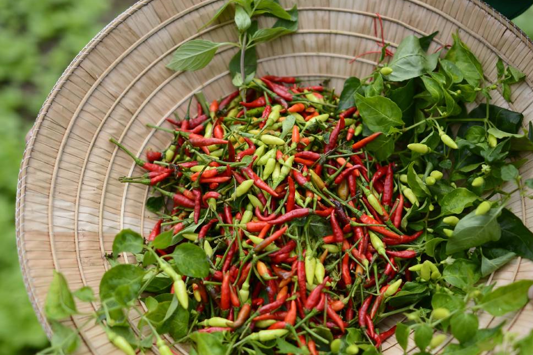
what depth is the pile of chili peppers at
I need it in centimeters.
52.8 centimetres
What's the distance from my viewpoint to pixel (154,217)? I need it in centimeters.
56.2 centimetres
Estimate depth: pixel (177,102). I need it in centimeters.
56.9 centimetres
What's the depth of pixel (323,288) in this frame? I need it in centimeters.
50.7 centimetres
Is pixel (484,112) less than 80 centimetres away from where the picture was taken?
yes
